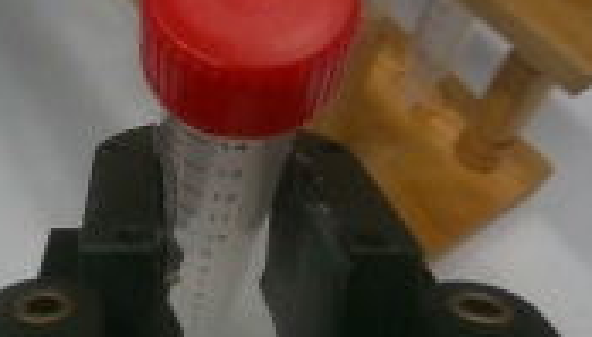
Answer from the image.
the spot at (x=372, y=107) distance from the red cap at pixel (x=250, y=22) (centimeters): 20.0
foreground pick, the spot at (x=505, y=49) vs the spot at (x=28, y=318): spot at (x=28, y=318)
depth to the red cap at pixel (x=250, y=22) (centimeters): 5.4
